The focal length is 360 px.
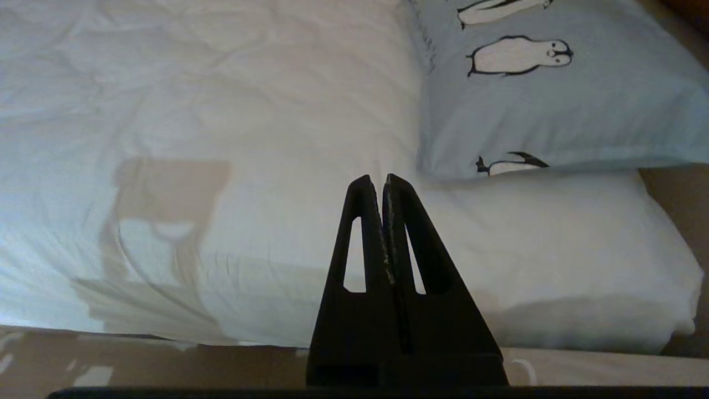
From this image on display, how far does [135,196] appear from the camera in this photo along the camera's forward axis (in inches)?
16.90

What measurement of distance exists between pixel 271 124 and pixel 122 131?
200mm

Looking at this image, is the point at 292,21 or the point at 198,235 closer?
the point at 198,235

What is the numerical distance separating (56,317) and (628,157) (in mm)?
745

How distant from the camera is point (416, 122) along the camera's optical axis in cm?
54.2

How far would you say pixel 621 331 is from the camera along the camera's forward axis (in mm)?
410

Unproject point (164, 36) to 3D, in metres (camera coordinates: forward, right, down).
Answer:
(0.644, -0.347, -0.300)

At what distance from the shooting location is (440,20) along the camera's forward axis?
0.54 metres

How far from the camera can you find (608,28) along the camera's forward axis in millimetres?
422

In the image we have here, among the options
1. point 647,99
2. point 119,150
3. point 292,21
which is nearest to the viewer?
point 647,99

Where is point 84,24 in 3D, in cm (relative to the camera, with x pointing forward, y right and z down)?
(65.6, -50.2, -32.8)

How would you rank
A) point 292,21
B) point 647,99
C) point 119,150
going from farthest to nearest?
1. point 292,21
2. point 119,150
3. point 647,99

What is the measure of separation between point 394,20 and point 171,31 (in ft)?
1.43

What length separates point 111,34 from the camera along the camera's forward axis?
2.094 feet

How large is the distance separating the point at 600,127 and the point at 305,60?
0.46 metres

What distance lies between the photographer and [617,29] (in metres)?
0.42

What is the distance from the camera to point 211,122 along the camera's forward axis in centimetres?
50.8

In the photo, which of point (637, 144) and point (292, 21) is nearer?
point (637, 144)

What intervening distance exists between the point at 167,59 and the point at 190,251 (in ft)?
1.22

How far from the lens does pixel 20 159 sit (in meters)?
0.44

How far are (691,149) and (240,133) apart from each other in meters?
0.55

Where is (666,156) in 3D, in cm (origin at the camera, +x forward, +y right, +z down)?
(41.0, 36.5, -5.2)
